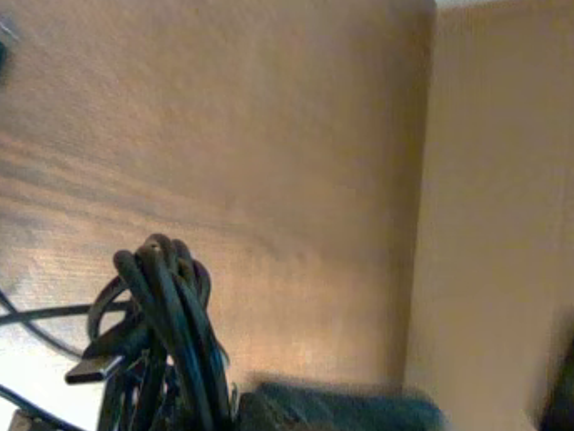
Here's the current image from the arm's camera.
| front-most of the surface at (x=369, y=316), the surface at (x=24, y=308) | The surface at (x=24, y=308) |
| viewer distance to the surface at (x=75, y=5) | 0.26 metres |
| the surface at (x=89, y=27)/the surface at (x=411, y=62) farther from lens | The surface at (x=411, y=62) |
| depth of the surface at (x=402, y=151) | 0.75 metres |
| the surface at (x=387, y=132) z distance from camera | 0.69 metres |
| true distance the surface at (x=369, y=316) to the surface at (x=89, y=27) | 0.48 metres |
| true distance the surface at (x=402, y=151) to the surface at (x=75, y=5) | 0.55 metres |
